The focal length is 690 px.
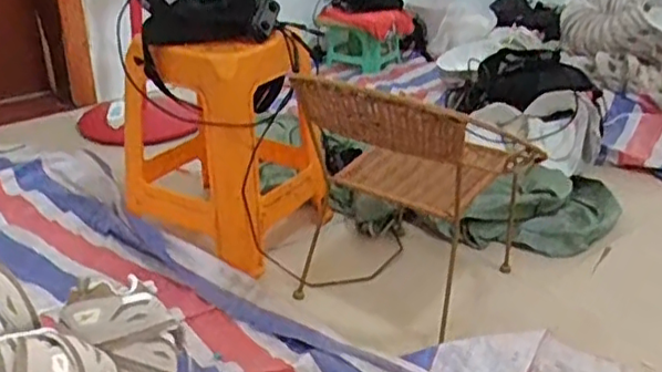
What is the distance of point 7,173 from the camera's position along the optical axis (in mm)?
1800

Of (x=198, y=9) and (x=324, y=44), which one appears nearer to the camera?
(x=198, y=9)

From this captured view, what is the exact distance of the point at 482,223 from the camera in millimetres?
1581

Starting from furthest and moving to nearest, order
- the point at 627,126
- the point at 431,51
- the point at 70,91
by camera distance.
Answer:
the point at 431,51, the point at 70,91, the point at 627,126

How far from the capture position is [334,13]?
100.21 inches

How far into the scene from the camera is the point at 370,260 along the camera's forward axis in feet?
4.963

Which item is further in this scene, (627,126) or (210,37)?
(627,126)

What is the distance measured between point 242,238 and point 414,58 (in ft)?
4.674

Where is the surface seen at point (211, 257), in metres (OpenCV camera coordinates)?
(-0.246, 0.148, 1.425)

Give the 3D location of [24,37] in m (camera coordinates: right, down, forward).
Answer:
(-0.993, -0.483, 2.235)

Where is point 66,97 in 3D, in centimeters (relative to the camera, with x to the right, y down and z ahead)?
(-89.5, -29.8, 233.4)

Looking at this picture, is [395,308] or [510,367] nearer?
[510,367]

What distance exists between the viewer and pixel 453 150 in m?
1.057

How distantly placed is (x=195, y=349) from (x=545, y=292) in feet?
2.547

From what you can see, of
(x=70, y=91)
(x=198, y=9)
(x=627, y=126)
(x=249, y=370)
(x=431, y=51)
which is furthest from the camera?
(x=431, y=51)

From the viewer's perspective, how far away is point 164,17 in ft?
4.305

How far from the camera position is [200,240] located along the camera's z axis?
1.443 meters

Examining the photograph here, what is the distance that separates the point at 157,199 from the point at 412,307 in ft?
1.898

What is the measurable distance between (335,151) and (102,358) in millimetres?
1084

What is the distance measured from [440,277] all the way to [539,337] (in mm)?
308

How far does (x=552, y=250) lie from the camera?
62.42 inches

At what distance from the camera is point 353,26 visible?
8.061ft

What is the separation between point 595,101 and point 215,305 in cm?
117.9
